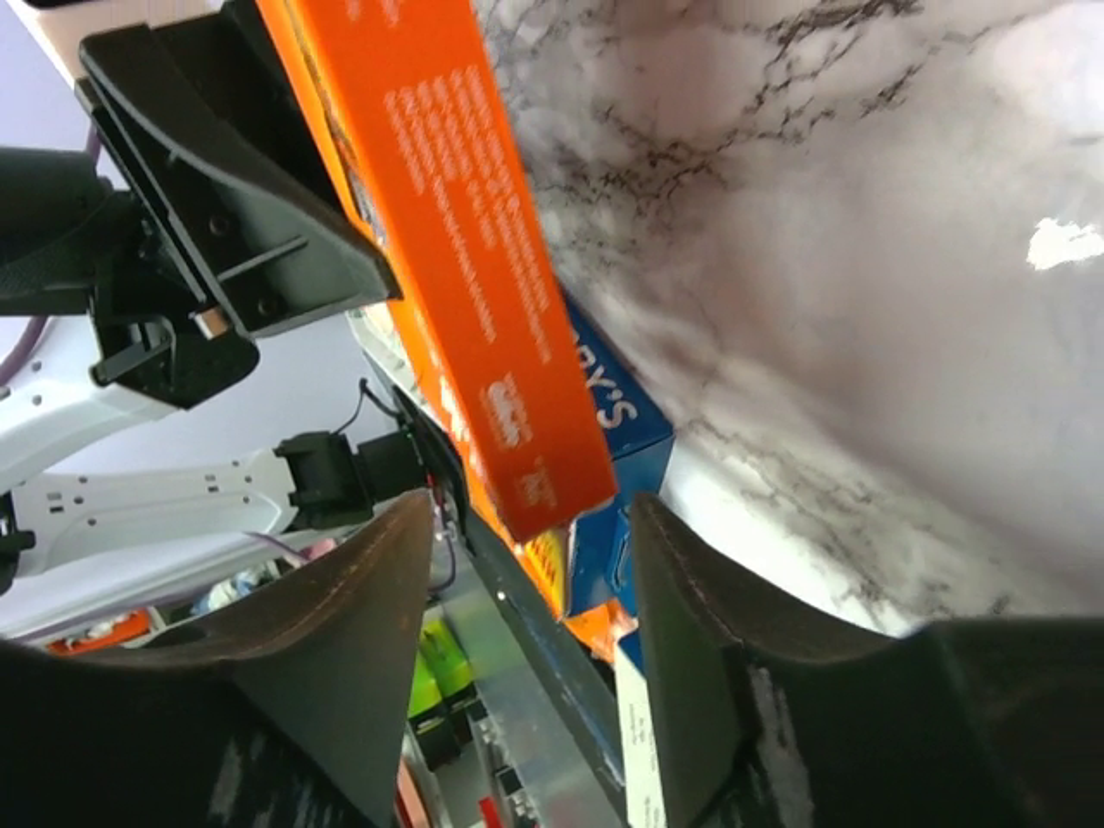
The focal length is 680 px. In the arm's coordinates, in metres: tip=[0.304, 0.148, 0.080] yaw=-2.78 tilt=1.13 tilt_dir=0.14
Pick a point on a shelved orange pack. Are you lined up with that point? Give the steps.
Shelved orange pack: at (392, 78)
Spot straight below the gripper: (772, 419)
Offset right in the image: about -0.021 m
Offset up in the image: about 0.084 m
Image right, in the arm's axes = (cos(yaw), sin(yaw)) = (cos(-2.78), sin(-2.78)) = (-0.935, -0.354)
Image up, in the arm's axes = (-sin(yaw), cos(yaw)) = (0.354, -0.935)
Move = offset right * image right + offset up * image up = -0.021 * (-0.935, -0.354) + 0.084 * (0.354, -0.935) = (0.049, -0.071) m
Goal = tip + move = (0.304, 0.148) + (0.049, -0.071) = (0.353, 0.077) m
Distance to move = sqrt(0.049^2 + (-0.071)^2) = 0.086 m
Lined up (within 0.02 m)? 0.086 >= 0.02, so no
